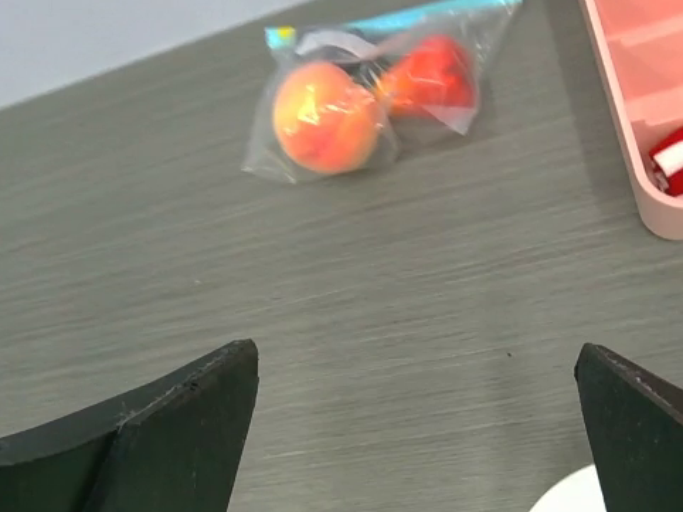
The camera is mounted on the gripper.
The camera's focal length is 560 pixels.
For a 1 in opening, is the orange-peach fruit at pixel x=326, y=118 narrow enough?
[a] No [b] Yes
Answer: [a]
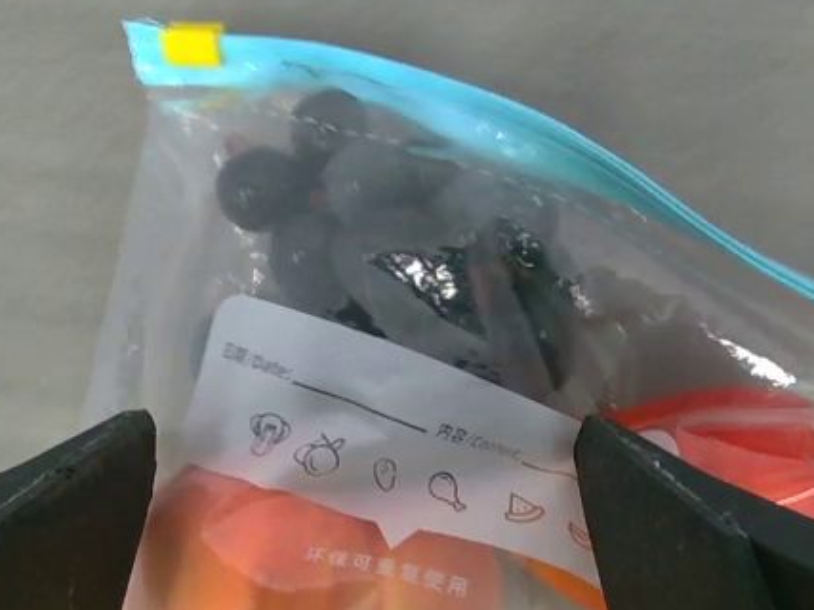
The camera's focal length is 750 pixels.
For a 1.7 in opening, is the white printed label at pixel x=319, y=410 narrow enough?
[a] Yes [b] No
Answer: [a]
